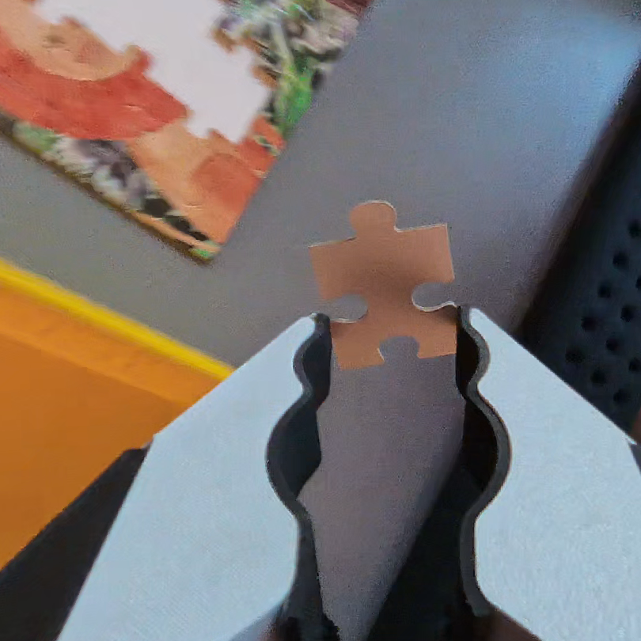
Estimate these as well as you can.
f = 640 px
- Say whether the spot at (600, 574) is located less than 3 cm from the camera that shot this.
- No
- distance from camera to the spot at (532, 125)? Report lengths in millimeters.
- 348 mm from the camera.
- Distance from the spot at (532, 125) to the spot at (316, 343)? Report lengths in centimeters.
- approx 27.8 cm
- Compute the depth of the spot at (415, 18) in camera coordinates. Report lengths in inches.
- The depth is 12.6 in.
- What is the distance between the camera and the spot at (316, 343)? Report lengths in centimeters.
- Roughly 12.3 cm from the viewpoint.
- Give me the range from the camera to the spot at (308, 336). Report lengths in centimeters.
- Looks like 12.3 cm.
